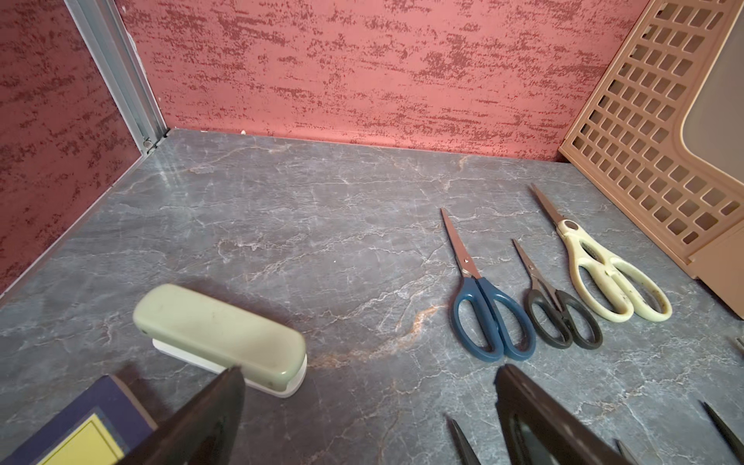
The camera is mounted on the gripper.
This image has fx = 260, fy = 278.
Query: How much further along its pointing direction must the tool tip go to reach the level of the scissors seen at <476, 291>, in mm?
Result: 120mm
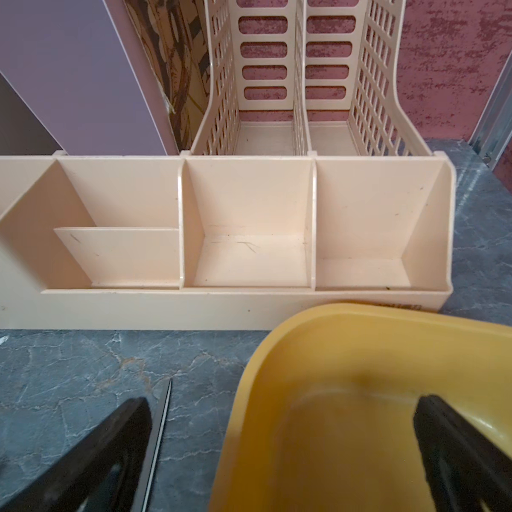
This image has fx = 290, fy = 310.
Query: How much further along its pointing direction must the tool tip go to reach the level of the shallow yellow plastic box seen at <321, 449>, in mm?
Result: 36mm
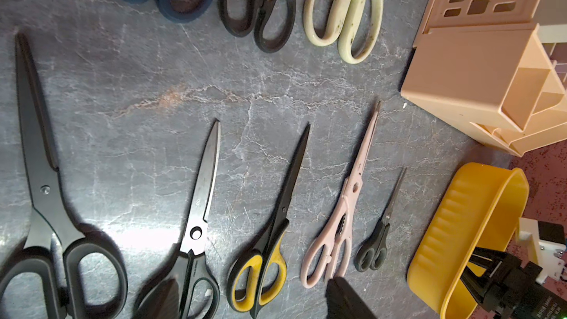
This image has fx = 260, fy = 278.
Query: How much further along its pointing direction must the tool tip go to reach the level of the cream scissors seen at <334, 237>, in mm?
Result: 162mm
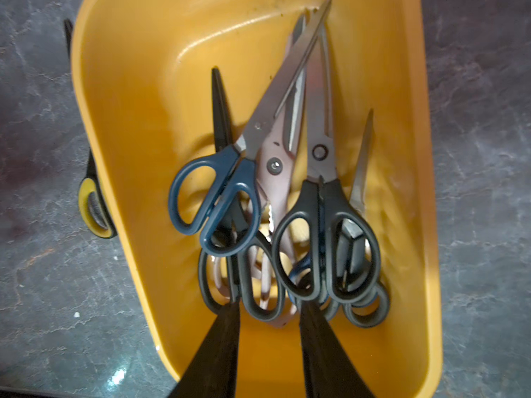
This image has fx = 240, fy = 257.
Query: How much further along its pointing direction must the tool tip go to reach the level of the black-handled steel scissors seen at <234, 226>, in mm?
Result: 83mm
